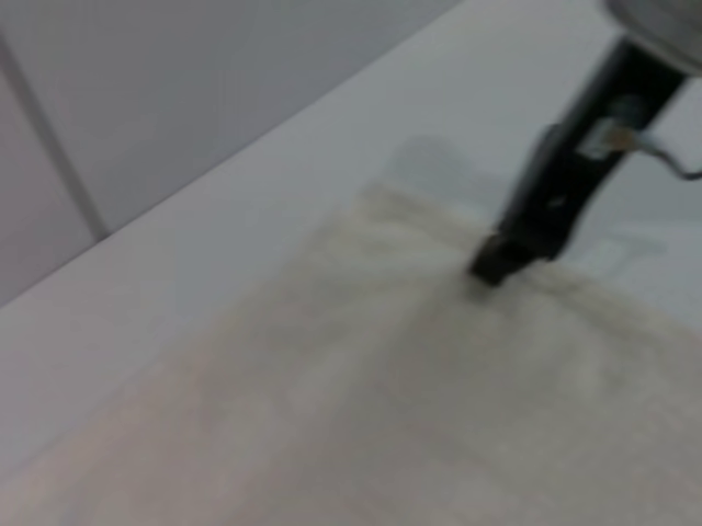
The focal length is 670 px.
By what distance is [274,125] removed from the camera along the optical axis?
510 mm

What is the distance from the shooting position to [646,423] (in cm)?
30.6

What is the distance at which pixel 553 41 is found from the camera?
0.555 m

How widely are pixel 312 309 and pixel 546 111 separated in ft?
0.788

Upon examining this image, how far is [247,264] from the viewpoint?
410 millimetres

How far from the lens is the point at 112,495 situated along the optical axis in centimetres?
31.2

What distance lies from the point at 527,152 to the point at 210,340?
0.245 meters

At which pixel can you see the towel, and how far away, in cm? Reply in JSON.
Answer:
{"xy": [362, 416], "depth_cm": 32.4}

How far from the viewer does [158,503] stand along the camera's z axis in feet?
1.005

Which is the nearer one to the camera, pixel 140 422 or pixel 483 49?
pixel 140 422

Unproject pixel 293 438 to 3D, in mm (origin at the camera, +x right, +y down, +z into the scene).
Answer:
(-24, 83, 321)

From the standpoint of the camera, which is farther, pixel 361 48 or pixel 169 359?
pixel 361 48

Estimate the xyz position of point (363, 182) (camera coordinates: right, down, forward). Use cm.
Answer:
(1.3, -5.7, 45.2)

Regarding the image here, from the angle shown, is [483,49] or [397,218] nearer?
[397,218]

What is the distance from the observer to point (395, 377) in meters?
0.338

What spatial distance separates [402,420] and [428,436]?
1.5 centimetres

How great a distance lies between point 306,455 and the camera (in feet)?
1.029

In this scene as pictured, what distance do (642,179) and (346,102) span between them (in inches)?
8.85
